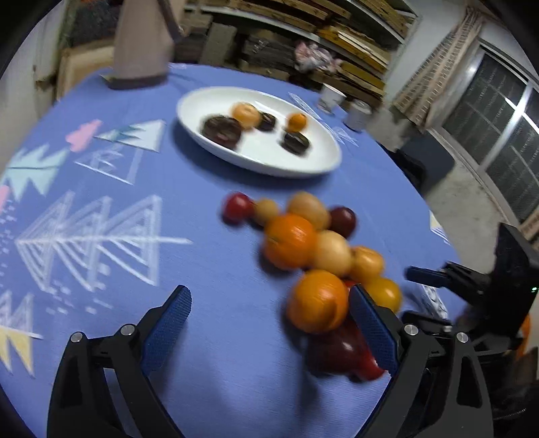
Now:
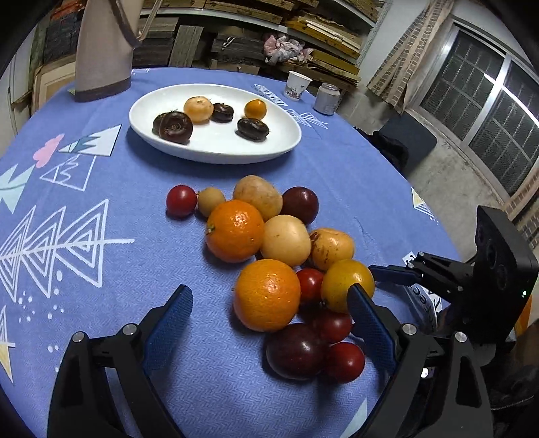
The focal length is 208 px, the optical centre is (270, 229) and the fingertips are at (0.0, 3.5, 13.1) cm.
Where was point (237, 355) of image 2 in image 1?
[285, 354]
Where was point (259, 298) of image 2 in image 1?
[318, 304]
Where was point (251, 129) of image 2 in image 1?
[295, 142]
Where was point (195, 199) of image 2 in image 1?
[251, 208]
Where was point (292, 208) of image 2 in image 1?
[337, 226]
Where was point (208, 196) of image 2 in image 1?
[266, 207]
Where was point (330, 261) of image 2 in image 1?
[366, 276]
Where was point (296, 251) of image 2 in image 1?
[342, 265]
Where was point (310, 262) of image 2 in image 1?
[350, 275]
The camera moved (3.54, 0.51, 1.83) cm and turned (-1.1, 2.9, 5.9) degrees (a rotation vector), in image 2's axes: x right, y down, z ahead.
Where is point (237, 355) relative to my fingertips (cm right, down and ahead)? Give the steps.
In image 1: (285, 354)
Lens distortion: too large to triangulate
Estimated depth ≈ 11.9 cm
Right of the camera ≈ -2.2 cm
Down from the camera ≈ 8.4 cm
Offset = (right, down, depth) - fingertips = (-2.2, 8.4, 11.9) - (0.0, 3.5, 13.1) = (-2.2, 4.9, -1.2) cm
Is that point where the fingertips would close? no
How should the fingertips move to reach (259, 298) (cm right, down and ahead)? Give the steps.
In image 1: (318, 304)
Lens distortion: too large to triangulate
Estimated depth ≈ 11.0 cm
Right of the camera ≈ -0.6 cm
Down from the camera ≈ 3.8 cm
Offset = (right, down, depth) - fingertips = (-0.6, 3.8, 11.0) - (0.0, 3.5, 13.1) = (-0.6, 0.3, -2.1) cm
Is that point where the fingertips would close? yes
